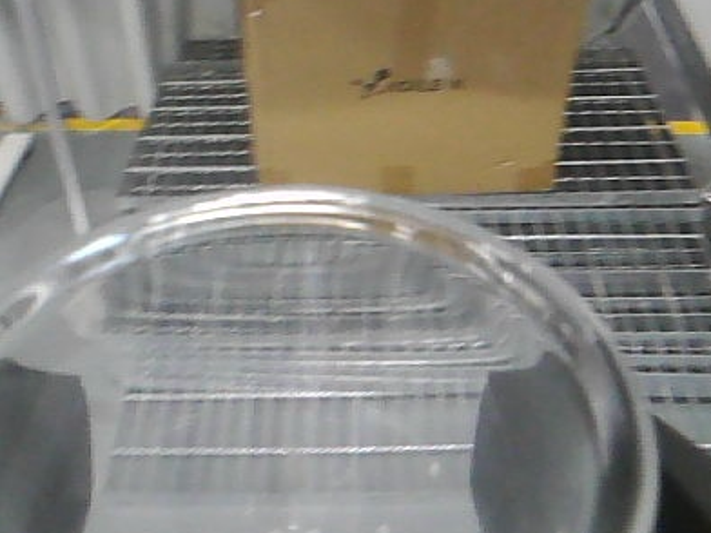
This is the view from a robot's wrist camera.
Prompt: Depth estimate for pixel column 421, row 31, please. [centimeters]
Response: It's 128.8 cm away.

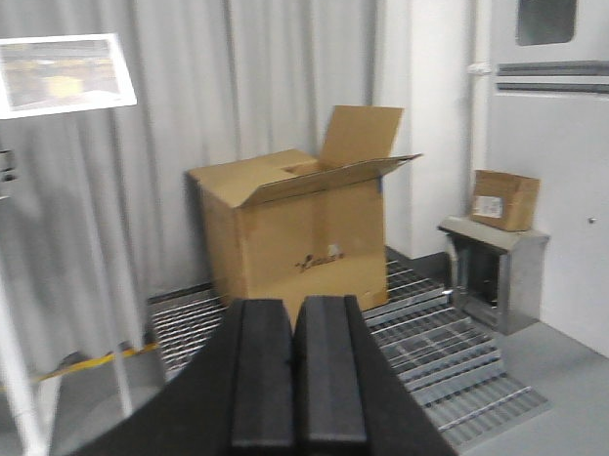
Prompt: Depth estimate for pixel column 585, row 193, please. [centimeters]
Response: It's 160.6 cm away.

